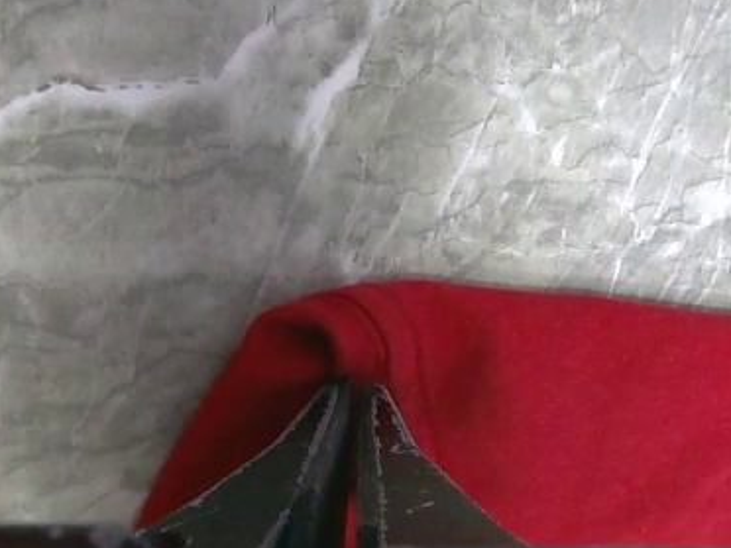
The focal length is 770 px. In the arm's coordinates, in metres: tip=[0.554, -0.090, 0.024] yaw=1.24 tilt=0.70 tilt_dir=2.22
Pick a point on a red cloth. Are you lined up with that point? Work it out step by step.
Red cloth: pixel (598, 421)
Going straight down, the gripper lands at: (344, 391)
Offset right in the image ≈ 0.062 m
Offset up in the image ≈ -0.019 m
Image right, in the arm's axes = (cos(yaw), sin(yaw)) = (cos(1.24), sin(1.24)) = (0.325, 0.946)
Image up, in the arm's axes = (-sin(yaw), cos(yaw)) = (-0.946, 0.325)
Move = offset right * image right + offset up * image up = 0.062 * (0.325, 0.946) + (-0.019) * (-0.946, 0.325) = (0.038, 0.052) m
New position = tip + move = (0.554, -0.090) + (0.038, 0.052) = (0.592, -0.038) m
Length of the move = sqrt(0.038^2 + 0.052^2) = 0.064 m
Lined up (within 0.02 m)? 0.064 >= 0.02, so no
